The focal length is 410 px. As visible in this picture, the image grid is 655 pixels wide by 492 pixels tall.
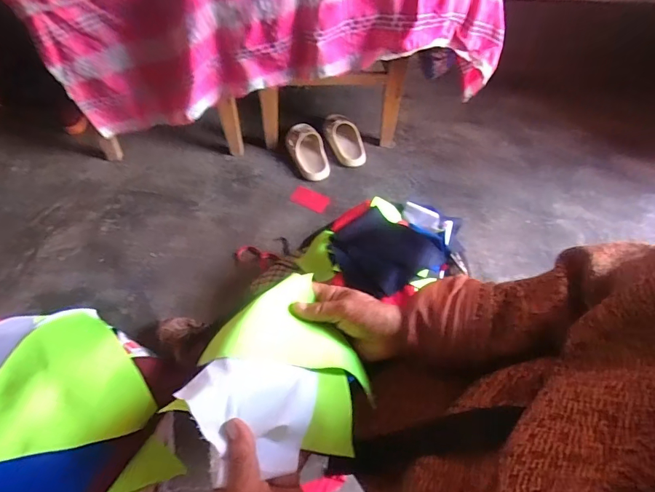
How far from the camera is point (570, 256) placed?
0.381 meters

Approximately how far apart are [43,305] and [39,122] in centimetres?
72.4

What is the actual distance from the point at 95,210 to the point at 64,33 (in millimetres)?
401

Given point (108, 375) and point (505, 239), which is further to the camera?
point (505, 239)

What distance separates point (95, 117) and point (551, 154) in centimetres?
125.0

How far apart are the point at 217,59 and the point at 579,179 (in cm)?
102.4

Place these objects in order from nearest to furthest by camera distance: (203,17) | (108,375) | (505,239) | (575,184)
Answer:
(108,375)
(203,17)
(505,239)
(575,184)

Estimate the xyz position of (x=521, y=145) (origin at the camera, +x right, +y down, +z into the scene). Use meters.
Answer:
(0.578, -0.301, 1.200)

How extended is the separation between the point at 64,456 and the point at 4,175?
3.552ft

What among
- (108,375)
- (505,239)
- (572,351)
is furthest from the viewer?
(505,239)

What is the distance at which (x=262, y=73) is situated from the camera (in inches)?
35.27

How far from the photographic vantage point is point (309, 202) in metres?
1.109

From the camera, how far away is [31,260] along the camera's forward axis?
994mm

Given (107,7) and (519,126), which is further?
(519,126)

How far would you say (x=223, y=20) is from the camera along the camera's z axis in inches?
31.79

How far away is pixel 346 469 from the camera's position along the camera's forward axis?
38.3cm

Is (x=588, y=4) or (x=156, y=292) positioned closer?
(x=156, y=292)

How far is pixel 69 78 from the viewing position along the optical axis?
96.0 cm

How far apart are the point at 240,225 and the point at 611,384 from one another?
36.49 inches

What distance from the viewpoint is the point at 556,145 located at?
1.215 metres

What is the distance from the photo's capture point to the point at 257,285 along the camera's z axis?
867mm

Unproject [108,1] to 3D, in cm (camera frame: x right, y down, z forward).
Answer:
(-44.2, -49.5, 84.1)

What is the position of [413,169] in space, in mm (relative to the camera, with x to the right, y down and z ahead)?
(249, -223, 1179)
